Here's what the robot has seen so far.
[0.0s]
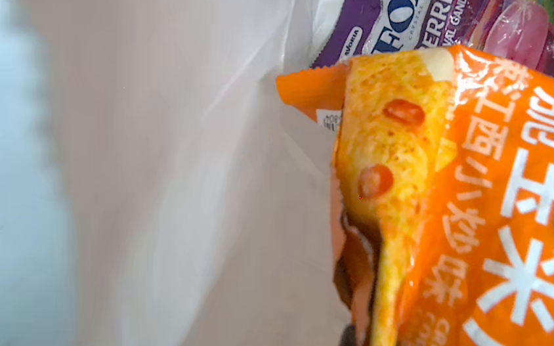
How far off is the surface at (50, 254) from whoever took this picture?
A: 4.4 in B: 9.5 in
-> B: 9.5 in
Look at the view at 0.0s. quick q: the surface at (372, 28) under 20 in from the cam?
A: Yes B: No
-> A: Yes
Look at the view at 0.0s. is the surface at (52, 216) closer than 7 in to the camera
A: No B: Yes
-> A: No
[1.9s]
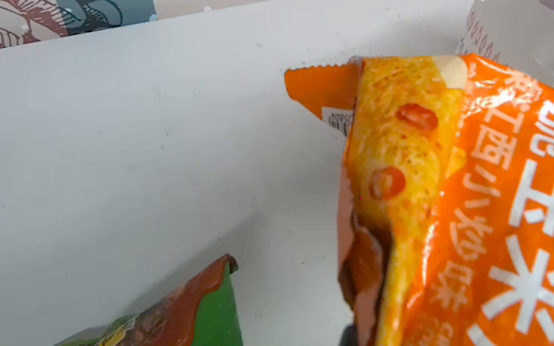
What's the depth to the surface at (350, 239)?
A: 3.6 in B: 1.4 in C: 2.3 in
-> A: 3.6 in
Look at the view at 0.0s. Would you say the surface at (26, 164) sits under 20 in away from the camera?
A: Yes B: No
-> A: Yes
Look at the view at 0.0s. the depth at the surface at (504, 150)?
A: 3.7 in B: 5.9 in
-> A: 3.7 in
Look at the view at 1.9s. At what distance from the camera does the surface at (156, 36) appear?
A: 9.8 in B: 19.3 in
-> B: 19.3 in
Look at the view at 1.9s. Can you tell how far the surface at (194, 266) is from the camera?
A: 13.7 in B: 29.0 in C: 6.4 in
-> A: 13.7 in
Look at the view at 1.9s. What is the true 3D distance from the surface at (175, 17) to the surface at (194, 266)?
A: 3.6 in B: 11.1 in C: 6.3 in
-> B: 11.1 in
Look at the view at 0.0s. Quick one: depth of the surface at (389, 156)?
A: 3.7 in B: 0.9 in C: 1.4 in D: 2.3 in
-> A: 3.7 in
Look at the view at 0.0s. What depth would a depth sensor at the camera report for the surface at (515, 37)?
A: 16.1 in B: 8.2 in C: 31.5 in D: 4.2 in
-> B: 8.2 in
